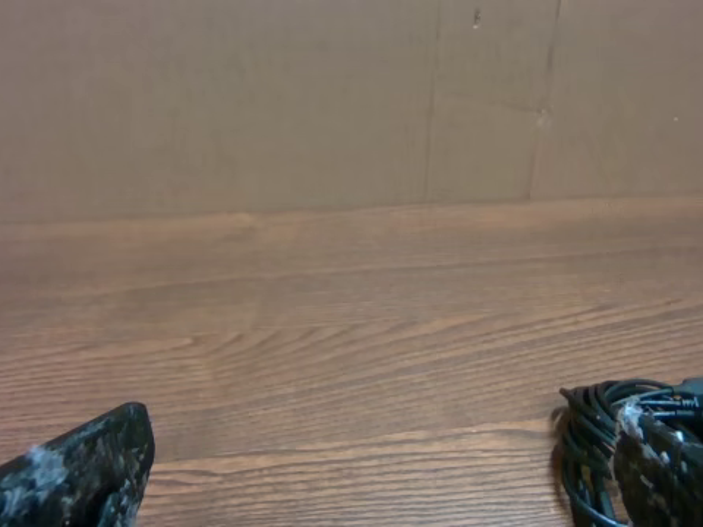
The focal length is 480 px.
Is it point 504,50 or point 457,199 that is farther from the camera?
point 457,199

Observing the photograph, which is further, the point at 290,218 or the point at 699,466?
the point at 290,218

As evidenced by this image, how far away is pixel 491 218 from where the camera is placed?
596 mm

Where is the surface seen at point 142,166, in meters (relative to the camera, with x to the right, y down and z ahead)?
(-0.249, -0.117, 0.591)

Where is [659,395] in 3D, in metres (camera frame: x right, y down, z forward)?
(0.203, 0.087, 0.295)

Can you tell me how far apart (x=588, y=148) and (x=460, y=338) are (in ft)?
1.300

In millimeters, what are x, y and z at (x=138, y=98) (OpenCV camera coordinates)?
(-239, -186, 555)

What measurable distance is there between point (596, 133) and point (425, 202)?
0.817 feet

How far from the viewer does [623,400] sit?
295 mm

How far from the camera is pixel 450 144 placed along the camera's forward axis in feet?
1.988

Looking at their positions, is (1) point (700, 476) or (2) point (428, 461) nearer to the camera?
(1) point (700, 476)

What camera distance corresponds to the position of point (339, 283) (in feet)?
1.545

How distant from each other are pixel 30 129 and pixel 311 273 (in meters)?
0.366

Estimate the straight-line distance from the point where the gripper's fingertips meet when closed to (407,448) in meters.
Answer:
0.221

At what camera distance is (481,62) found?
562mm

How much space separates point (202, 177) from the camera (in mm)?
603

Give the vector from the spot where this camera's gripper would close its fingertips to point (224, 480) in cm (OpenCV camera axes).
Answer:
(-8.1, 9.4, 19.0)

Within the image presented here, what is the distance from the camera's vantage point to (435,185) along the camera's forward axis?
0.632 meters

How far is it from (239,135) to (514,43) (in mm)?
348

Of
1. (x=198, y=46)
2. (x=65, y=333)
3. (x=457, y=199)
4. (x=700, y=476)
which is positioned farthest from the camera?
(x=457, y=199)

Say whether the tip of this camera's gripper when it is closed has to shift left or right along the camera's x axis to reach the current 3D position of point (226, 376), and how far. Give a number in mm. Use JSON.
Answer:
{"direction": "left", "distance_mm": 99}

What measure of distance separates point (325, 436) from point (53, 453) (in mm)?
251

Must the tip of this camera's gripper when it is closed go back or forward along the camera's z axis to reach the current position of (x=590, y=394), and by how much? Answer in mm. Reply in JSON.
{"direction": "forward", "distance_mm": 192}

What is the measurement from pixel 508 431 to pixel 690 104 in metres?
0.567

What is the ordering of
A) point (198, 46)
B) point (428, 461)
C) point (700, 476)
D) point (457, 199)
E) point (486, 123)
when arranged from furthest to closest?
1. point (457, 199)
2. point (486, 123)
3. point (198, 46)
4. point (428, 461)
5. point (700, 476)

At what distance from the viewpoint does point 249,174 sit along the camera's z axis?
605 mm

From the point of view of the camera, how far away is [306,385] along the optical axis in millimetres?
349
